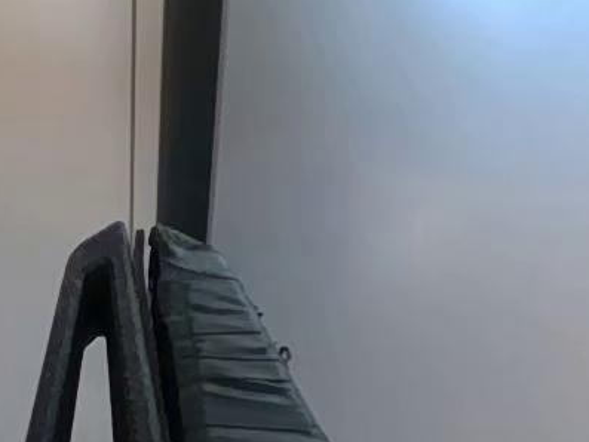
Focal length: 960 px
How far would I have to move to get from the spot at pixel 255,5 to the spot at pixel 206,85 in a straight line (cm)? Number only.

6.2

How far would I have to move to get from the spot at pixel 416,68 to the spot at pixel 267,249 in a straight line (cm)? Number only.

14.4

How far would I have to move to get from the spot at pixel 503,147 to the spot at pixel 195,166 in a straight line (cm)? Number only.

17.9

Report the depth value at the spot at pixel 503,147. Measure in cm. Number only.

54.2

